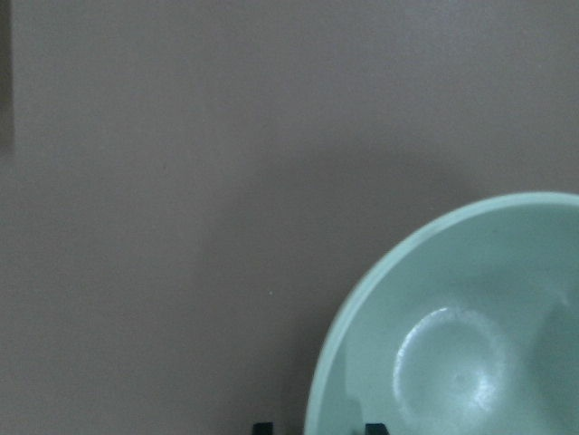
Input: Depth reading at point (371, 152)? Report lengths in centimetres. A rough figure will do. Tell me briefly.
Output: From where the picture was taken, point (371, 152) is about 17 centimetres away.
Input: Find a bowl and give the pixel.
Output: (452, 345)
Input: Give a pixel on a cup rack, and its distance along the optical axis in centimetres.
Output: There isn't a cup rack in this view.
